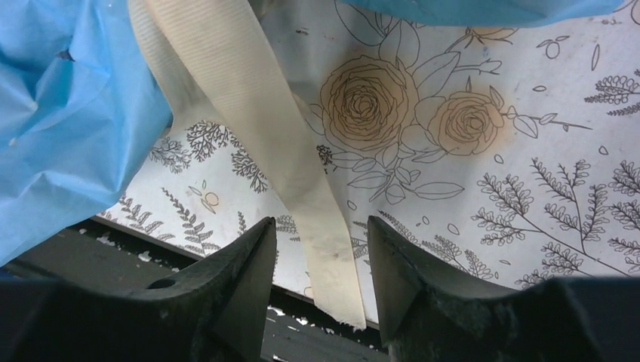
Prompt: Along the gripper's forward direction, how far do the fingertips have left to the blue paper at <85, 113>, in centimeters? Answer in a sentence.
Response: The fingertips would draw level with the blue paper at <85, 113> after a forward move of 0.8 cm.

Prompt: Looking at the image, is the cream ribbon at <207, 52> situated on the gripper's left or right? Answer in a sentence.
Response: To grasp the cream ribbon at <207, 52>, the jaws have to slide left.

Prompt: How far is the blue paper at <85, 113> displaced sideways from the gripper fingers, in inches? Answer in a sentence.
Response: The lateral shift required before the jaws line up with the blue paper at <85, 113> is 3.2 in to the left.

